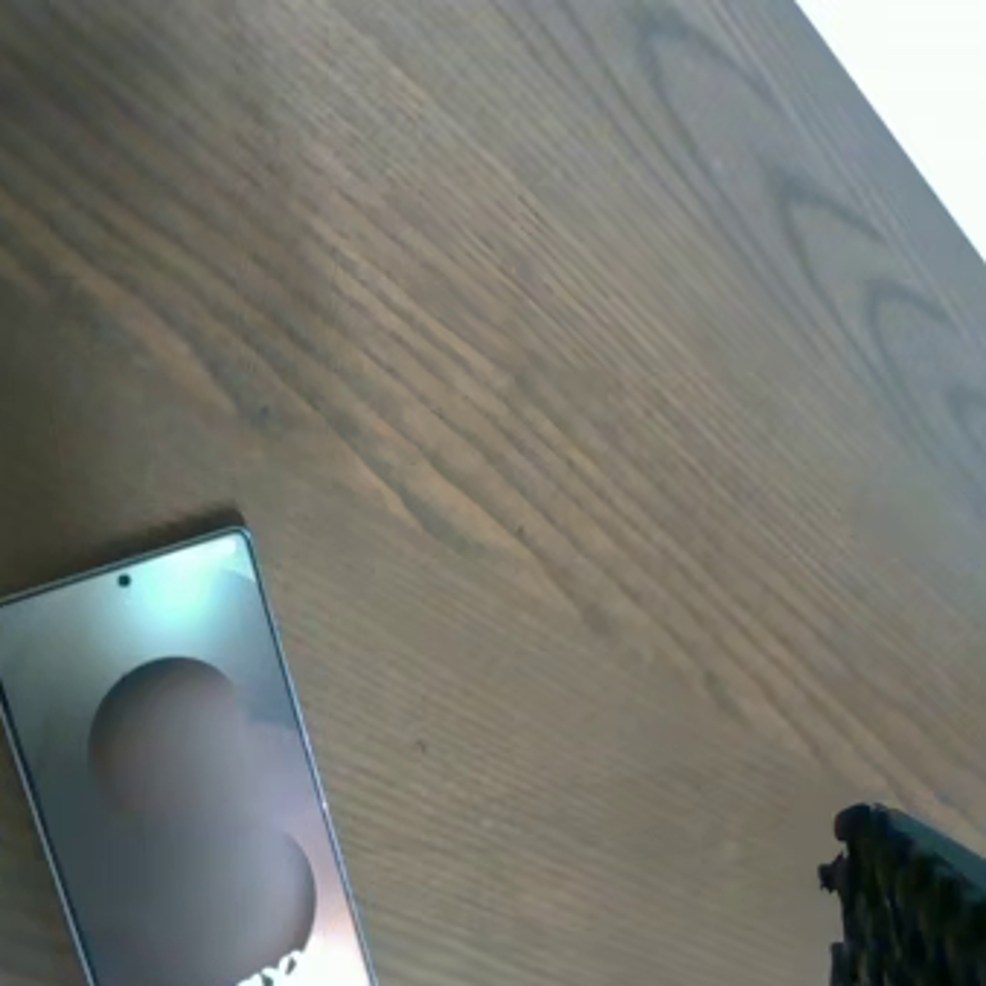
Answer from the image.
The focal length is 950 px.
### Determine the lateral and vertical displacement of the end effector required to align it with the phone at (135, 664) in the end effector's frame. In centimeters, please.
left by 7.9 centimeters, then down by 7.4 centimeters

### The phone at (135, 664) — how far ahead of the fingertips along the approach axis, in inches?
5.6 inches

